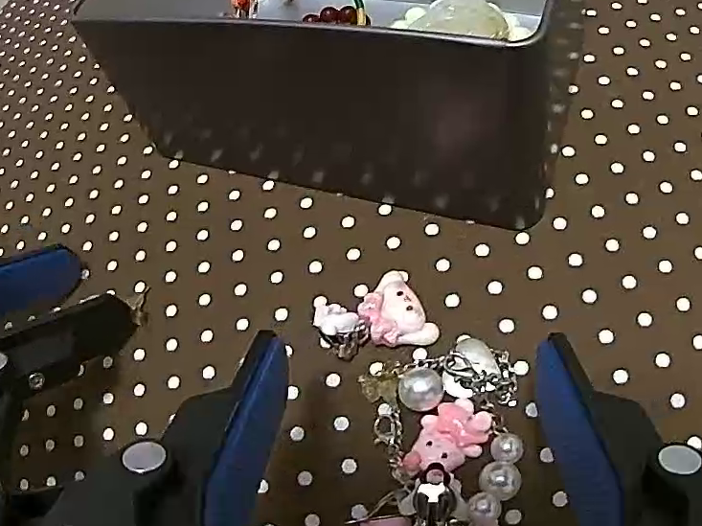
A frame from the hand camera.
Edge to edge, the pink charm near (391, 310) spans 16 millimetres.
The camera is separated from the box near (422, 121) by 143 millimetres.
